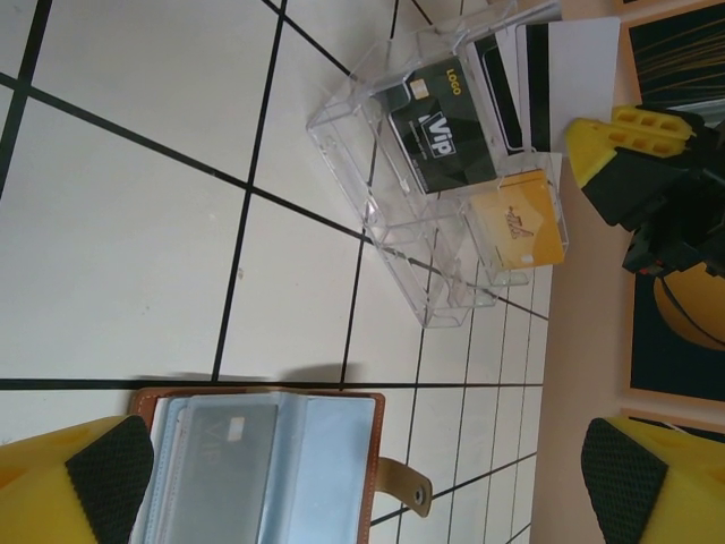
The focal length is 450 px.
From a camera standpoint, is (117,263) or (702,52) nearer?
(117,263)

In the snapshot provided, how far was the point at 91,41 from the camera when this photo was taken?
0.167m

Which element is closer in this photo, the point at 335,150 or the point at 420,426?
the point at 335,150

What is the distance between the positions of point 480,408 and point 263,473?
1.043ft

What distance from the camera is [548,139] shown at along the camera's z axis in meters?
0.298

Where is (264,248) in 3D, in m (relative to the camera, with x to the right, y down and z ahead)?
(-0.051, -0.014, 0.239)

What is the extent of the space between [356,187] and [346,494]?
0.629 ft

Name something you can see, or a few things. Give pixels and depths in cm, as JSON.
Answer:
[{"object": "grey card", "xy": [227, 448], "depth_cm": 20.9}, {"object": "card holder", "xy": [323, 453], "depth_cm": 25.7}, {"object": "dark VIP card", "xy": [442, 130], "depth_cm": 27.4}, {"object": "yellow card", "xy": [521, 221], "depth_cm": 33.4}]

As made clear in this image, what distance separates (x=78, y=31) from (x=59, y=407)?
139mm

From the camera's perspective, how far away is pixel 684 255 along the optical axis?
25.3cm

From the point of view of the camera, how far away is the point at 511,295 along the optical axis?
555mm

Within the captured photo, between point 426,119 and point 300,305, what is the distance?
134 millimetres

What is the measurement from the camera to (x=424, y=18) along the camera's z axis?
363 millimetres

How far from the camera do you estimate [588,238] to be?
2.430 ft

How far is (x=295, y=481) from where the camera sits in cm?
24.6

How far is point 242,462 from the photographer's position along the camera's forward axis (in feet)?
0.710

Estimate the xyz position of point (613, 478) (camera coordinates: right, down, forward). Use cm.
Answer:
(4.7, 3.8, 8.3)

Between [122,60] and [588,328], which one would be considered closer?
[122,60]
